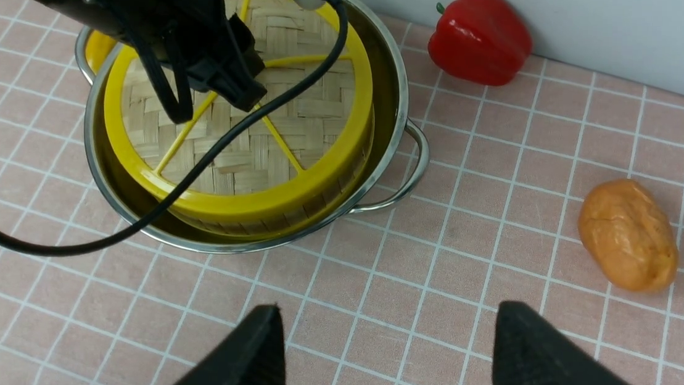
If I'm looking through this camera, how far away is point x=626, y=362?
About 43.5 centimetres.
Which is nearer to the camera, would you say: point x=433, y=328 or point x=565, y=96?
Point x=433, y=328, I think.
How far do you reckon point x=433, y=328 is from point x=271, y=49?
Estimated: 26.9 centimetres.
Range to point x=602, y=181?
Roughly 49.7 centimetres from the viewpoint.
How far from the camera would you say point x=358, y=380 is?
45.6 centimetres, roughly.
What's the spatial distance between point x=459, y=34 and point x=565, y=96?
Around 12.6 centimetres, point to point.
Distance of point x=459, y=34 from the lens?
It's about 50.2 centimetres away.
